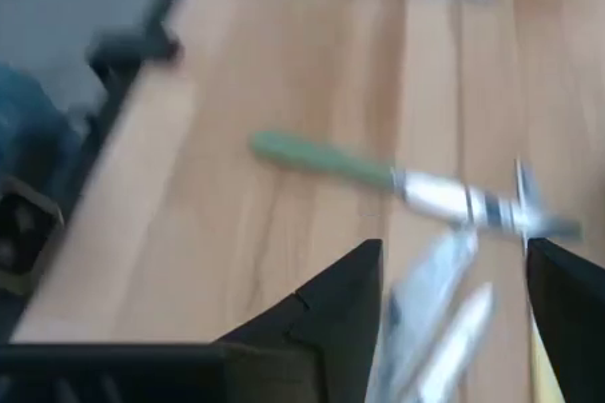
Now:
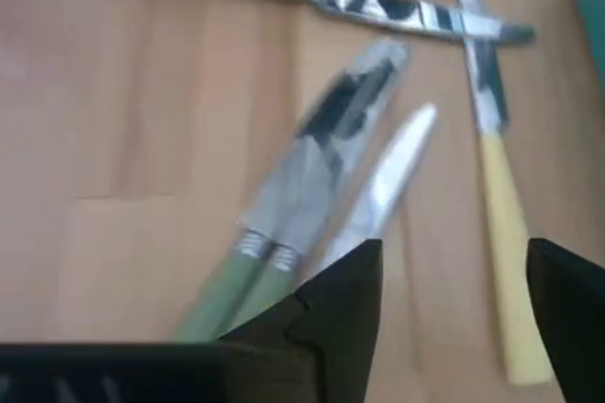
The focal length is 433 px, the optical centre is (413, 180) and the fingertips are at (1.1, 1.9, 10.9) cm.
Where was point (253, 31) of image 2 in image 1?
[354, 212]
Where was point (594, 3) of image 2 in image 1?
out of view
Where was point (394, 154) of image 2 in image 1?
[460, 326]
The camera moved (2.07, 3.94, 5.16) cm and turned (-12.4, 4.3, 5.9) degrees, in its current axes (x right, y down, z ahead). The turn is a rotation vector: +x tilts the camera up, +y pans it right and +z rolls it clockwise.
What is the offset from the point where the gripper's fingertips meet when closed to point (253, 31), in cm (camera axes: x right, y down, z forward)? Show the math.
Match in image 1: (354, 212)
Lens distortion: small
Corrected for the turn = (354, 212) rotated by (12.4, -4.3, -5.9) degrees = (319, 125)
Shift in y = 125 - 31 = 94 px
Pixels from centre = 125 - 180 = -55 px
Depth = (focal length * move down - pixels from centre * move ahead) / shift = (433 * 3.94 - (-55) * 5.16) / 94 = (1706.02 - (-283.8)) / 94 = 1989.82 / 94 = 21.2 cm
Right of the camera = (x - centre x) * depth / focal length = (253 - 413) * 21.2 / 433 = -7.8 cm
Down from the camera = (y - centre y) * depth / focal length = (31 - 180) * 21.2 / 433 = -7.3 cm
Offset = (right, down, depth) - fingertips = (-7.8, -7.3, 21.2) - (1.1, 1.9, 10.9) = (-8.9, -9.2, 10.3) cm
Is that point where the fingertips would close? no
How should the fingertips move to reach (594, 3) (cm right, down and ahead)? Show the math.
Match in image 1: out of view, so can't triangulate
Depth by eye ≈ 21.8 cm
Right of the camera = (x - centre x) * depth / focal length = (594 - 413) * 21.8 / 433 = 9.1 cm
Down from the camera = (y - centre y) * depth / focal length = (3 - 180) * 21.8 / 433 = -8.9 cm
Offset = (right, down, depth) - fingertips = (9.1, -8.9, 21.8) - (1.1, 1.9, 10.9) = (8.0, -10.8, 10.9) cm
Is that point where the fingertips would close? no
